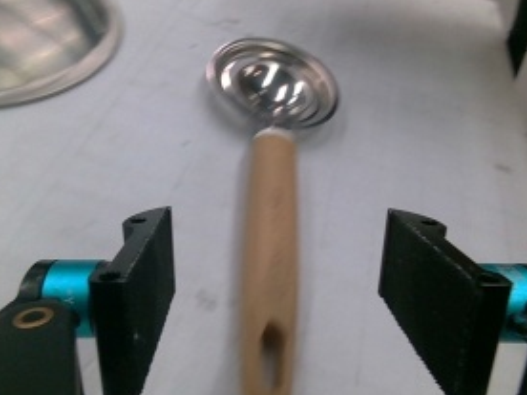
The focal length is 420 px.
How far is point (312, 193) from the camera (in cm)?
20.8
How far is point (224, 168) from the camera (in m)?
0.21
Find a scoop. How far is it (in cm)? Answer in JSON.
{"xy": [264, 75], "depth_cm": 23.8}
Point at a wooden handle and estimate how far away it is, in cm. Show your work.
Position in the image: (270, 222)
Edges: (242, 271), (296, 273)
Size in pixels = sqrt((296 - 242)**2 + (273 - 271)**2) = 54 px
Physical size ~ 2.1 cm
Depth = focal length * physical size / size in pixels = 420 * 2.1 / 54 = 16.3 cm
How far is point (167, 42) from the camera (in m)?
0.26
